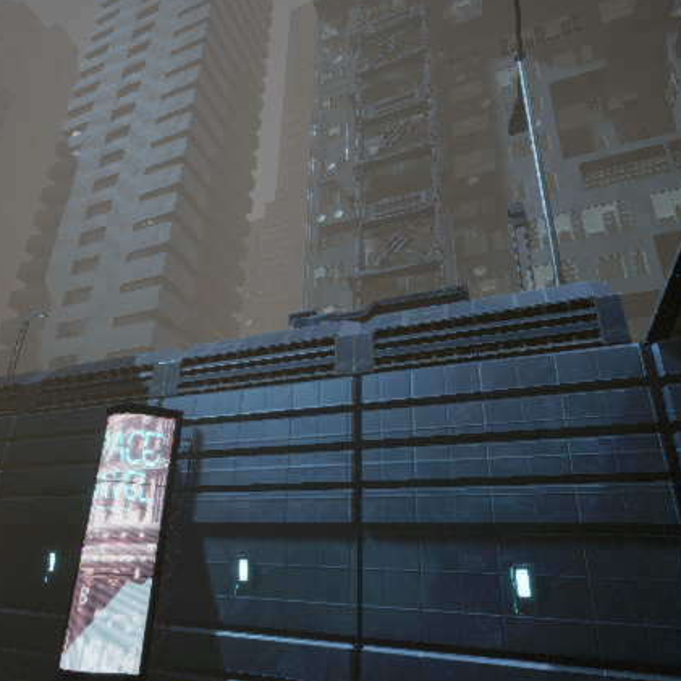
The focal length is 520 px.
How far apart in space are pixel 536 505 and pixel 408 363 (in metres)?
4.31

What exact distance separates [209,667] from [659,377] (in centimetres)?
1119

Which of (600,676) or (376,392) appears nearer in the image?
(600,676)

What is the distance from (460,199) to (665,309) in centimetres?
2387

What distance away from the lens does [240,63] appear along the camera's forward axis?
57.9 metres

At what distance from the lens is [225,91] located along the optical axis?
53.3 metres

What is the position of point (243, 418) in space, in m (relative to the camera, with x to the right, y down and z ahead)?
(-2.64, 2.11, 13.50)

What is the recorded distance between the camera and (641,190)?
29020 mm

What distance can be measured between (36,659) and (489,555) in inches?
461

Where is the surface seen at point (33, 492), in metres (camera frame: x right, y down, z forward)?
(-9.50, 4.70, 14.58)

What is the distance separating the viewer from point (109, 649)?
38.0ft

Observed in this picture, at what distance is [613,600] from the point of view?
31.4 feet

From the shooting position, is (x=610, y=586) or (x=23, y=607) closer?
(x=610, y=586)

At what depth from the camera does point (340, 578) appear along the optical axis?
36.2 ft

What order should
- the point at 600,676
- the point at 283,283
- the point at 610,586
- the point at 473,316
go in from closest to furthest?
1. the point at 600,676
2. the point at 610,586
3. the point at 473,316
4. the point at 283,283

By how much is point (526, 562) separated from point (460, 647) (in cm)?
212

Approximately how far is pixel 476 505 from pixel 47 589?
11.8m

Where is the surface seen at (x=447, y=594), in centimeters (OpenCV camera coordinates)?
(209, 512, 1033)

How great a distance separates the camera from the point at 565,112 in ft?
114

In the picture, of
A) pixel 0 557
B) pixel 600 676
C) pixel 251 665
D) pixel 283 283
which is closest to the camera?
pixel 600 676

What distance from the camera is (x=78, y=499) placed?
13899 millimetres

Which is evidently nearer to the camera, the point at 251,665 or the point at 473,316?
the point at 251,665

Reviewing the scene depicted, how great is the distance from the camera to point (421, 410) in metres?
12.0
